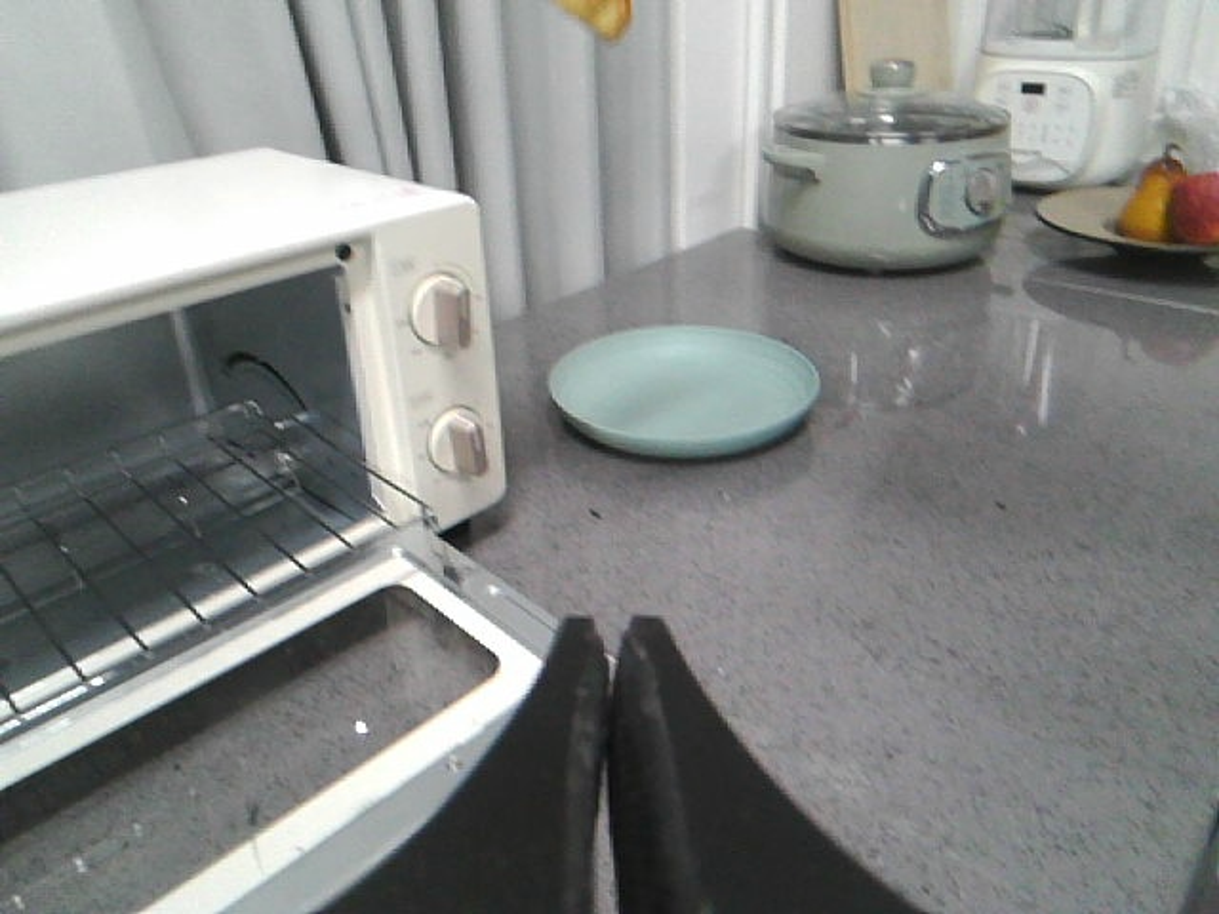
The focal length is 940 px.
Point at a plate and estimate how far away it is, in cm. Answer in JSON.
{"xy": [679, 389], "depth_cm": 71.7}
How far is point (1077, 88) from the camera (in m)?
1.106
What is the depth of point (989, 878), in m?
0.348
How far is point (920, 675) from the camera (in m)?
0.444
